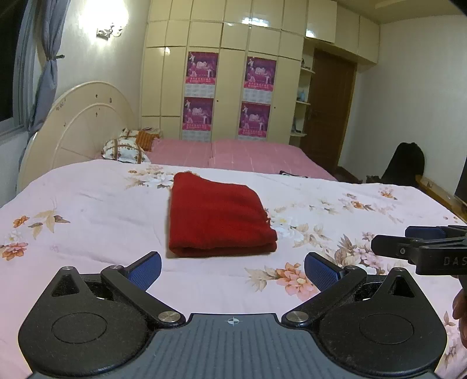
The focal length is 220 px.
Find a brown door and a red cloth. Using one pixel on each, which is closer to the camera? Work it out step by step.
Brown door: pixel (329, 111), depth ~ 323.1 cm
Red cloth: pixel (216, 217), depth ~ 44.2 cm
Compare the depths: 44.2 < 323.1
Closer: red cloth
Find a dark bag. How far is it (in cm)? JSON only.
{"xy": [404, 163], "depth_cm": 206.7}
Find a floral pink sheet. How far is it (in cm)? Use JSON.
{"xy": [87, 204], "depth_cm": 51.2}
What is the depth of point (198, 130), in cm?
280.6
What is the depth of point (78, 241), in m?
0.389
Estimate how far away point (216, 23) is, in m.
2.067
